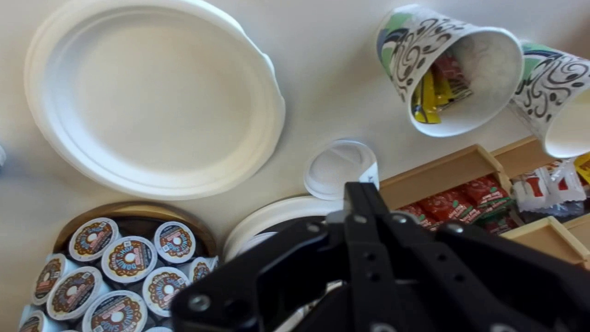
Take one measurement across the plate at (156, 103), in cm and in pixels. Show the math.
Physical span ~ 22.2 cm
Edge pixels: (27, 100), (283, 100)
Span in the image = 283 - 27 = 256 px
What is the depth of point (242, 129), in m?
0.363
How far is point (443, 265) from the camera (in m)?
0.094
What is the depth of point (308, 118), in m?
0.373
